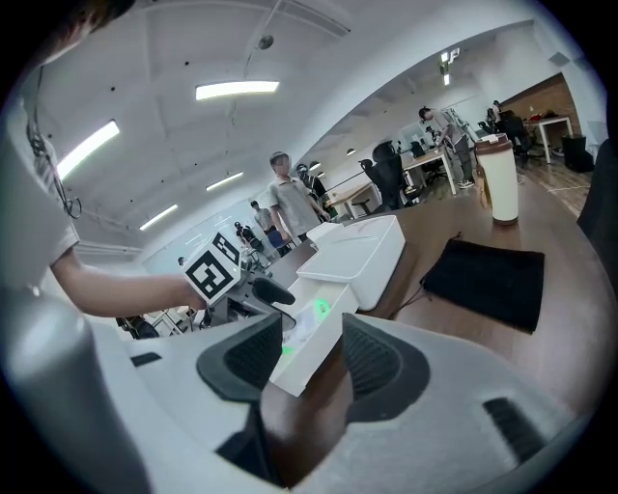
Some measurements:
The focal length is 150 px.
### Judge whether the spot at column 216, row 163 lies more than 2 meters away from the camera.
yes

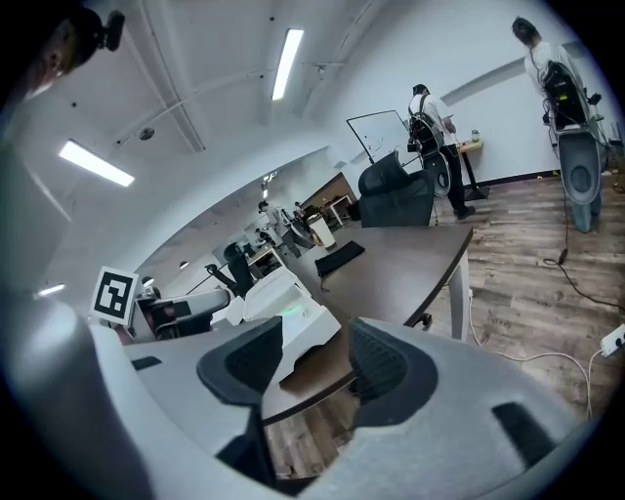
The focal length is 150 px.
### Judge whether the spot at column 433, row 321 lies more than 0.5 meters away from the camera.
yes

